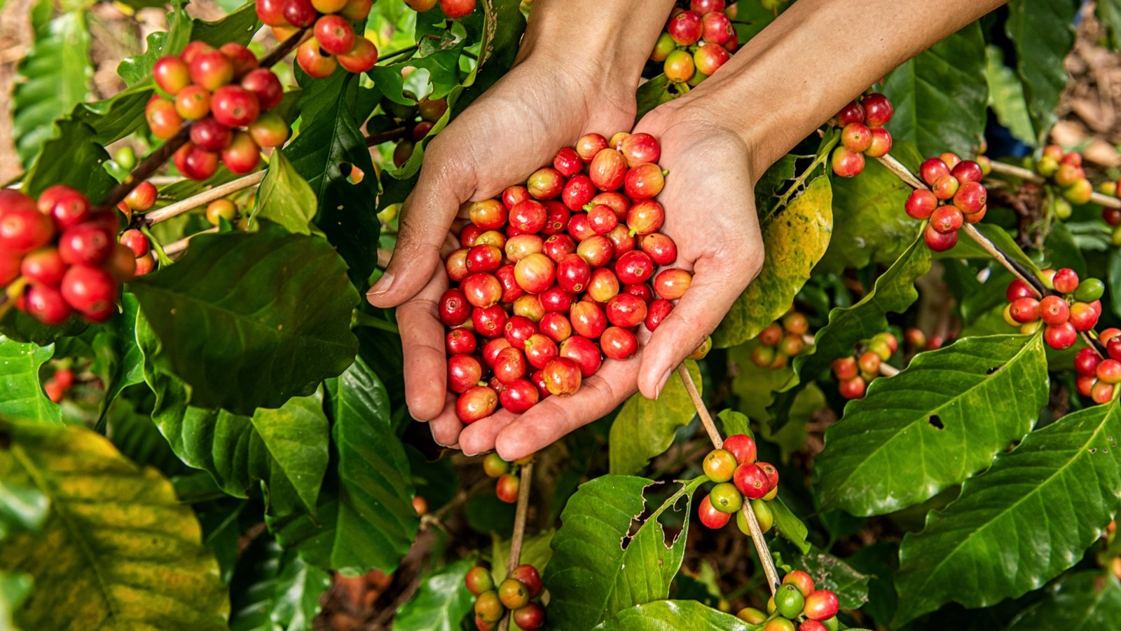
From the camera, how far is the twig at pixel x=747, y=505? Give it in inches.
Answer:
17.5 inches.
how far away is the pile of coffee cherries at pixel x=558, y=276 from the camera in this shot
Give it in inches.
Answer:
21.3 inches.
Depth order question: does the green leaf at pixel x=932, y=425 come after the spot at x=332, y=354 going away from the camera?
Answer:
Yes.
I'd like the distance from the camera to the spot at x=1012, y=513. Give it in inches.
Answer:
19.5 inches.
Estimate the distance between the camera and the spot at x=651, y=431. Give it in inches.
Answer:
19.9 inches.
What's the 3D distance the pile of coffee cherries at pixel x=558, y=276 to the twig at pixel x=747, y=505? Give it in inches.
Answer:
6.5 inches.
